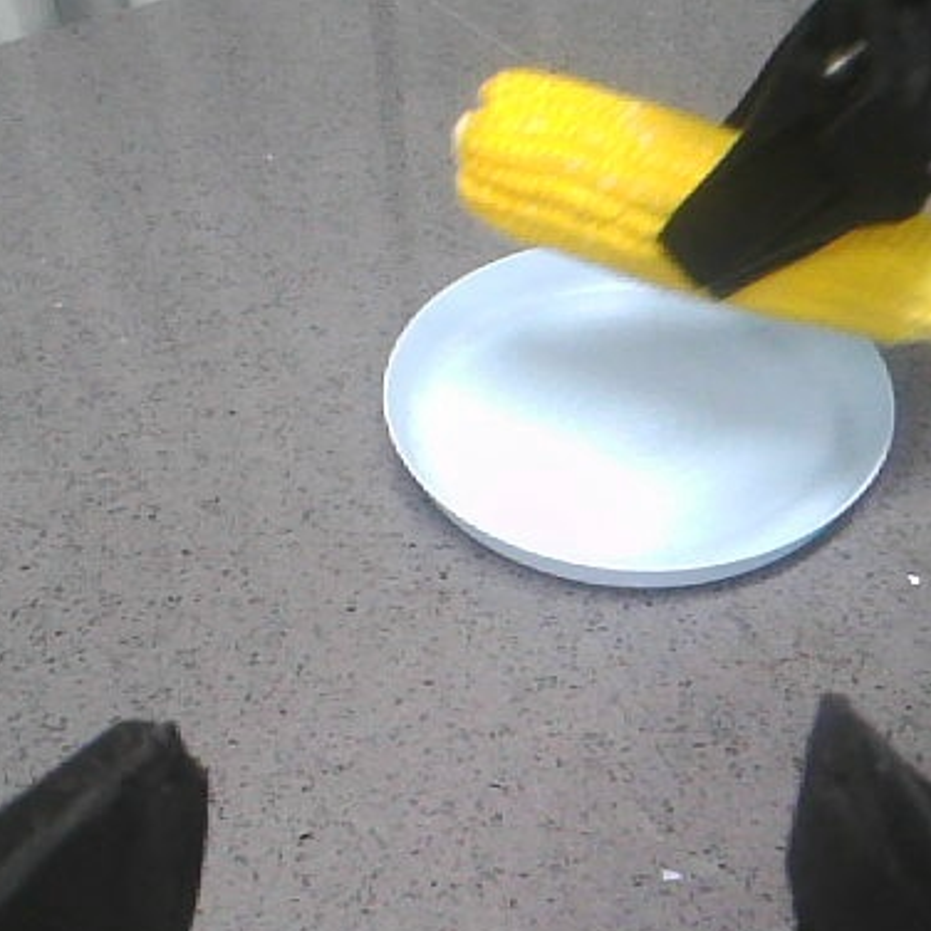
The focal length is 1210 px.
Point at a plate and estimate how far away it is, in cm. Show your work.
Position in the image: (622, 429)
Edges: (386, 367), (856, 498)
Apparent size = sqrt((856 - 386)^2 + (498 - 367)^2) = 488 px
True size ≈ 17.2 cm
Depth = focal length * true size / apparent size = 1210 * 17.2 / 488 = 42.6 cm
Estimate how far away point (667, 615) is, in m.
0.385
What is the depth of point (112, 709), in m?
0.370
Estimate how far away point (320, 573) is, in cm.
40.4
